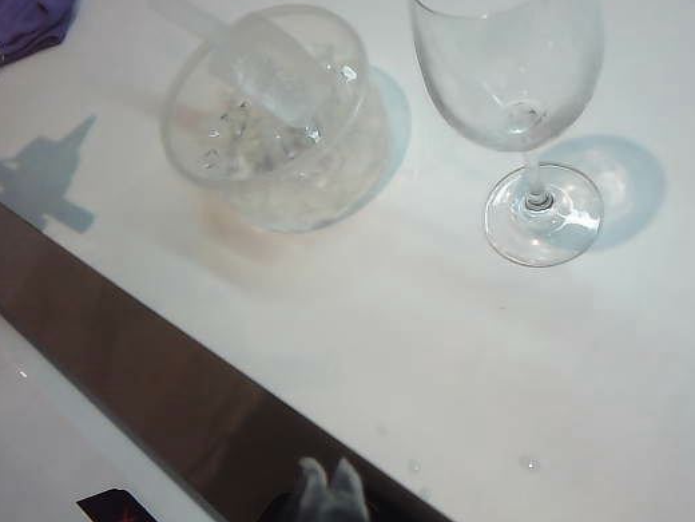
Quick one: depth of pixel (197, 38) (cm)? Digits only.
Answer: 58.8
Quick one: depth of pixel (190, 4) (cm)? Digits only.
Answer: 60.0
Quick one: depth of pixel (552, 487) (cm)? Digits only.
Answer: 31.5
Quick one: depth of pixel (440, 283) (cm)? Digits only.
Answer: 38.7
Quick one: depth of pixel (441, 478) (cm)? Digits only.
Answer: 33.8
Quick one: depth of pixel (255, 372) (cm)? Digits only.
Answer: 41.1
